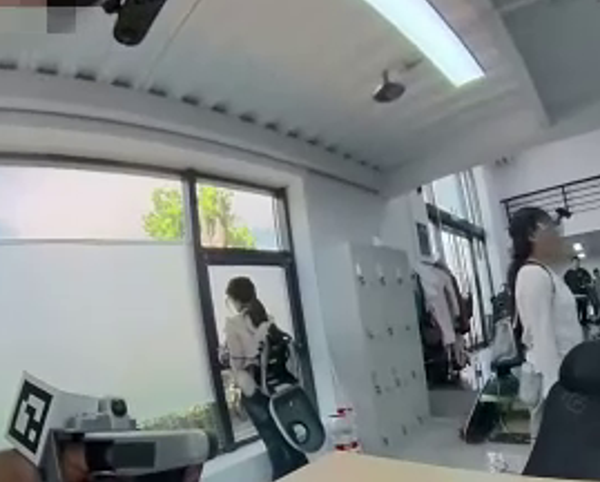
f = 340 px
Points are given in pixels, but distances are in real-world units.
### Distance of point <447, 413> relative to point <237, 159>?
approx 3.08 m

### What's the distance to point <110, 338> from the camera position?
Around 2.12 m.

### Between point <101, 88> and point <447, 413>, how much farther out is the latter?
Something like 0.83 m.

